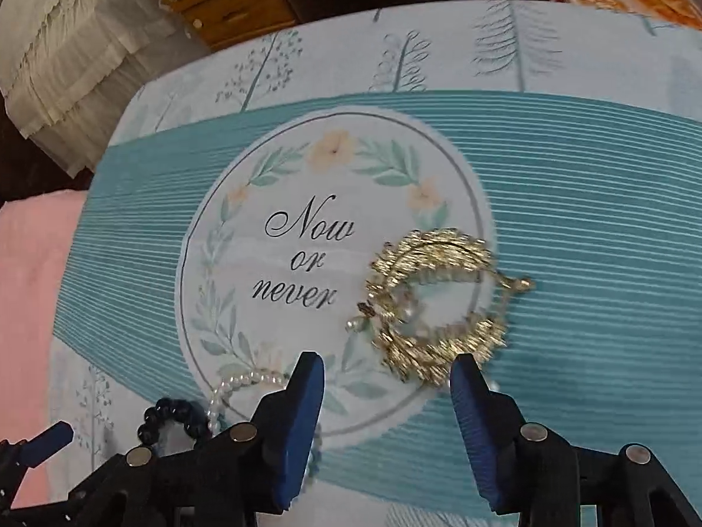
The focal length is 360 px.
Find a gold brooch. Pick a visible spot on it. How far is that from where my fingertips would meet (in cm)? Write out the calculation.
Where the fingertips would meet: at (387, 376), depth ≈ 12.9 cm
Gold brooch: at (422, 353), depth ≈ 15.3 cm
Forward = object depth - fingertip depth = 15.3 - 12.9 = 2.4 cm
Right of the fingertips ≈ 1.5 cm
Down from the fingertips ≈ -0.3 cm
Distance = √(forward² + right² + down²) = √(2.4² + 1.5² + (-0.3)²) = 2.8 cm
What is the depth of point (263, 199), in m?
0.205
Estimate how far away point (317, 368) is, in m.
0.110
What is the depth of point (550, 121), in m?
0.169
